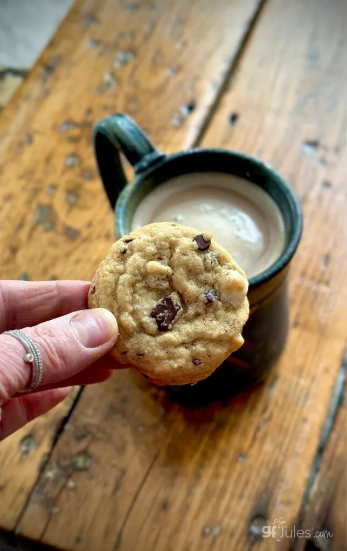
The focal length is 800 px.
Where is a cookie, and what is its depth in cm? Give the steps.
Position in the image: (172, 302)
Edge pixels: (134, 231), (209, 373)
Size in the image = √((209 - 134)² + (373 - 231)²) = 161 px
Actual size ≈ 6.9 cm
Depth = focal length × actual size / size in the image = 800 × 6.9 / 161 = 34.3 cm
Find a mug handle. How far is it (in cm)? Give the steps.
Position in the image: (116, 143)
Edge pixels: (113, 209), (124, 115)
Size in the image = √((124 - 113)² + (209 - 115)²) = 95 px
Actual size ≈ 4.7 cm
Depth = focal length × actual size / size in the image = 800 × 4.7 / 95 = 39.6 cm
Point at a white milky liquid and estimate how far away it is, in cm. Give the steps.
Position in the image: (221, 215)
Edge pixels: (153, 190), (284, 238)
Size in the image = √((284 - 153)² + (238 - 190)²) = 140 px
Actual size ≈ 7.0 cm
Depth = focal length × actual size / size in the image = 800 × 7.0 / 140 = 40.0 cm
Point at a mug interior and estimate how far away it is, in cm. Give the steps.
Position in the image: (217, 165)
Edge pixels: (136, 177), (300, 209)
Size in the image = √((300 - 136)² + (209 - 177)²) = 167 px
Actual size ≈ 8.3 cm
Depth = focal length × actual size / size in the image = 800 × 8.3 / 167 = 39.8 cm
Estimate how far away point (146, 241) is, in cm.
34.8
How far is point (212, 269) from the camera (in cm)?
34.3
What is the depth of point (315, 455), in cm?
42.4
